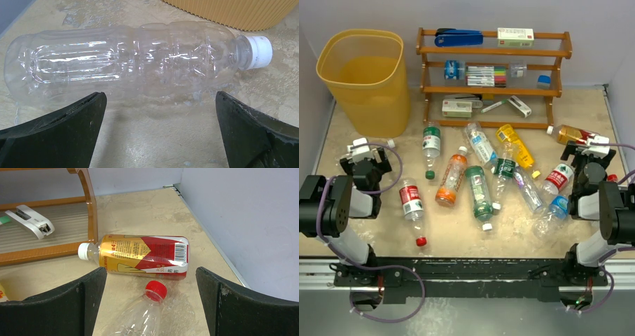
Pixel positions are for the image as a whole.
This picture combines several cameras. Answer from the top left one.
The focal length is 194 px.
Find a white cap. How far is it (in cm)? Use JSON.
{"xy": [260, 52], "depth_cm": 16.5}
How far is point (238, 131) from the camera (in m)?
0.101
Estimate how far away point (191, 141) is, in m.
0.171
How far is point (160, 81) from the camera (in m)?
0.165
